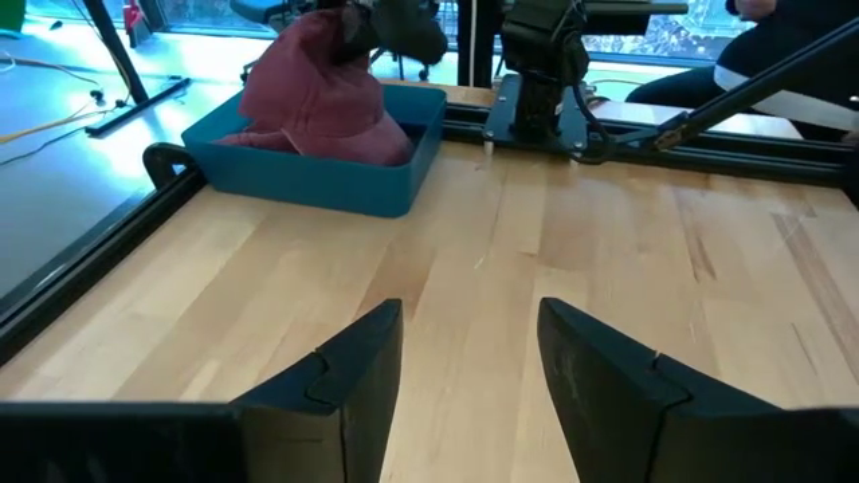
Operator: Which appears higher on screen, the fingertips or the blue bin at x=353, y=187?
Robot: In the photo, the blue bin at x=353, y=187 appears higher than the fingertips.
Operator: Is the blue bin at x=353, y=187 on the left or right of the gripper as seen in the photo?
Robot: Relative to my fingers, the blue bin at x=353, y=187 is on my left.
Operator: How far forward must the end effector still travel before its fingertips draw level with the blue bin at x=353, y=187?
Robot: Only counting the approach direction, the blue bin at x=353, y=187 is forward of the fingertip plane by 0.331 m.
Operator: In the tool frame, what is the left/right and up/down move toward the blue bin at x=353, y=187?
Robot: The sideways and vertical offset from the gripper's axis to the blue bin at x=353, y=187 is 0.091 m left and 0.038 m down.
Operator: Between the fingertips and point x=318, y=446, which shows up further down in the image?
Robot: Point x=318, y=446 is further down in the image.
